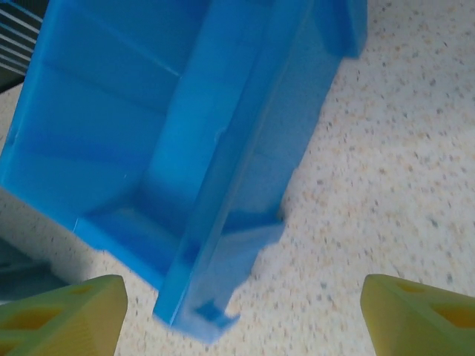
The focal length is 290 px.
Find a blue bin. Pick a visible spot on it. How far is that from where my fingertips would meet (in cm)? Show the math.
Where the fingertips would meet: pixel (242, 288), depth ≈ 9.3 cm
Blue bin: pixel (96, 111), depth ≈ 20.3 cm
Forward = object depth - fingertip depth = 20.3 - 9.3 = 11.0 cm
Right of the fingertips ≈ -10.1 cm
Down from the fingertips ≈ -8.3 cm
Total distance = √(forward² + right² + down²) = √(11.0² + (-10.1)² + (-8.3)²) = 17.1 cm
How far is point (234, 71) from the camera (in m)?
0.234
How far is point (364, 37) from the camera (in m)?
0.188
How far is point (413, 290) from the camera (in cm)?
7.6
